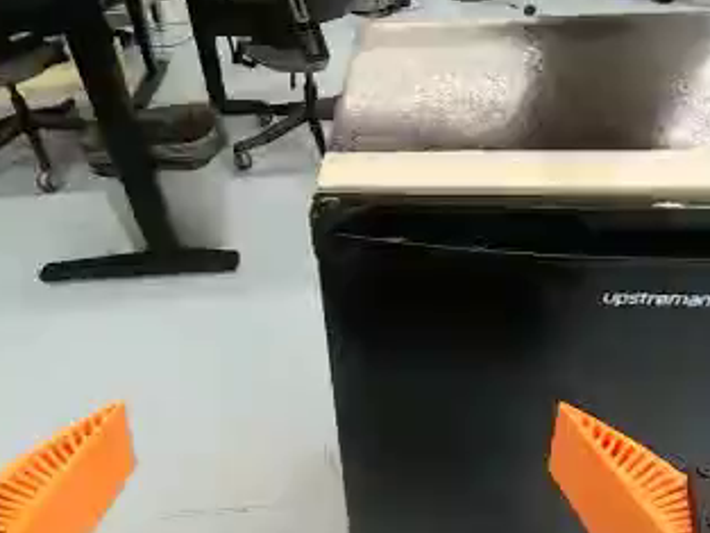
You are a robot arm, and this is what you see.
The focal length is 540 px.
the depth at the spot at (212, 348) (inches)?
53.1 inches.
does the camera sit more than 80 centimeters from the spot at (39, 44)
Yes.
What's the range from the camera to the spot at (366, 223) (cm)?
36.9 centimeters.
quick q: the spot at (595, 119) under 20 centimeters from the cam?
No.
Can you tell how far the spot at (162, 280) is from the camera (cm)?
156.1 centimeters.
